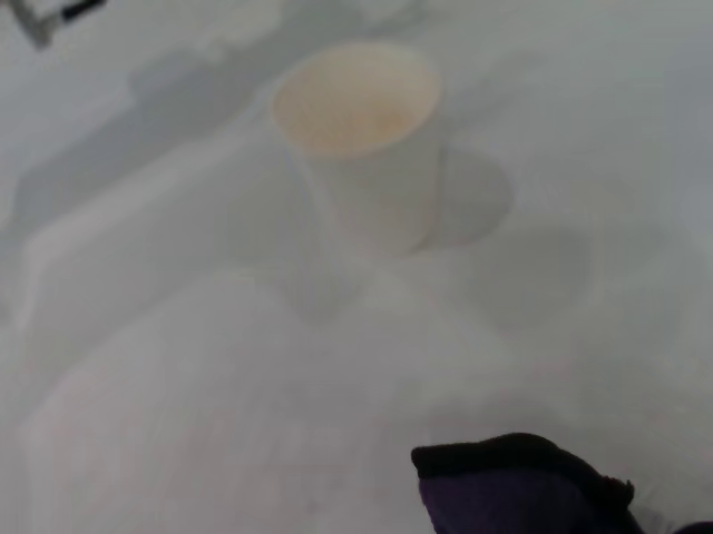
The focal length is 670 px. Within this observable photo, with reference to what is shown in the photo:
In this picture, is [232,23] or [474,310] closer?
[474,310]

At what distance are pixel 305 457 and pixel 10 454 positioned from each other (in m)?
0.137

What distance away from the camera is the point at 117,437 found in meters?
0.297

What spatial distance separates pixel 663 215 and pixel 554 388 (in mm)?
97

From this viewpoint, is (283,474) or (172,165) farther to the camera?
(172,165)

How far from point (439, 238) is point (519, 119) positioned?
0.084m

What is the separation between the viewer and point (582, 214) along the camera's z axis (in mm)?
310

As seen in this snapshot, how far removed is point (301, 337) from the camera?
1.002ft

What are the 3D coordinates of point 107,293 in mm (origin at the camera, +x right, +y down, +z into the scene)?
(-131, 13, 347)

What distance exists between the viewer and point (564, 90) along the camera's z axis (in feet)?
1.167

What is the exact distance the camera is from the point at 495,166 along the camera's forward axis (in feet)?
1.104

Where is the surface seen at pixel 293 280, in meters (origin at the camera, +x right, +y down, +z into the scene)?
(-0.034, 0.006, 0.325)

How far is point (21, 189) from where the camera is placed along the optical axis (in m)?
0.407

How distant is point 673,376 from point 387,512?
120mm

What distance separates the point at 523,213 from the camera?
31.7 centimetres

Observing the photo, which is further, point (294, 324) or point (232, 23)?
point (232, 23)

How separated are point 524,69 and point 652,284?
15.0 centimetres

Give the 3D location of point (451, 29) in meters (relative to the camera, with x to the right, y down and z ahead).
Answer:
(0.053, -0.144, 0.408)

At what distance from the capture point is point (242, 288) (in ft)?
1.082

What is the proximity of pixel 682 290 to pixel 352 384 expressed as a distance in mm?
141

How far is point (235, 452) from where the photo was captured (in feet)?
0.923
